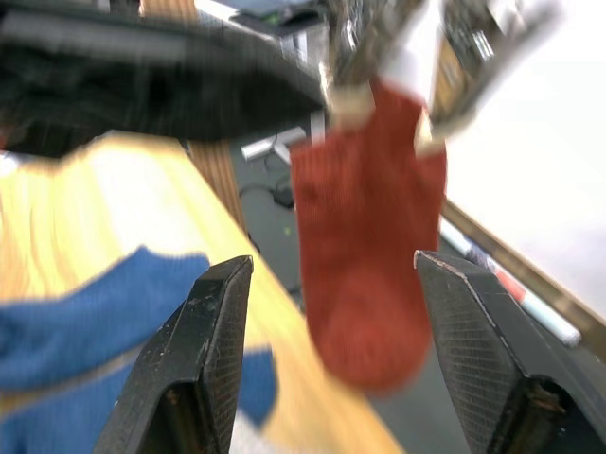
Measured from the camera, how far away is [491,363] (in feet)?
0.21

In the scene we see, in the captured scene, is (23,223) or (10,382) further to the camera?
(23,223)

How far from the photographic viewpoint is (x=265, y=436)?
0.747ft

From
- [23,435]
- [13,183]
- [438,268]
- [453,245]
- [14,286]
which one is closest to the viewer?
[438,268]

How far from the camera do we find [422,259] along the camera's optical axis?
0.11 metres

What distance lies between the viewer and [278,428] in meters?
0.23

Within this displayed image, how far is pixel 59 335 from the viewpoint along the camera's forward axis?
274 mm

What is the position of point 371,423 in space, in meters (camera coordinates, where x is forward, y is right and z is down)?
(0.229, 0.042, 0.124)

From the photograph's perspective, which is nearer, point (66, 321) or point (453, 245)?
point (66, 321)

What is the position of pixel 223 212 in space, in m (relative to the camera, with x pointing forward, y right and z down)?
(0.387, -0.084, -0.013)

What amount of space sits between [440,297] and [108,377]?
0.831ft

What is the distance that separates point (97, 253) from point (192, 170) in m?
0.15

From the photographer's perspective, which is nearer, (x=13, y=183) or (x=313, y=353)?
(x=313, y=353)

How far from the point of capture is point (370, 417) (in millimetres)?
231

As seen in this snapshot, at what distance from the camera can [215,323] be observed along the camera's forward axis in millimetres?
69

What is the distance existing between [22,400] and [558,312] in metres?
1.09

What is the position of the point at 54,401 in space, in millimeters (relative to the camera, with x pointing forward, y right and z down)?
(240, -165, 117)

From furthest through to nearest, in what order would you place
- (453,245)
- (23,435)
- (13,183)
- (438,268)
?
(453,245), (13,183), (23,435), (438,268)

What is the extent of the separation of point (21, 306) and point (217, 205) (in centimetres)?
18.9

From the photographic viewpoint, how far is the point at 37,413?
0.23 m

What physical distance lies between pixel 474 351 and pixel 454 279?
0.02 m

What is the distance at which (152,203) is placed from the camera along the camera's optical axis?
402 millimetres
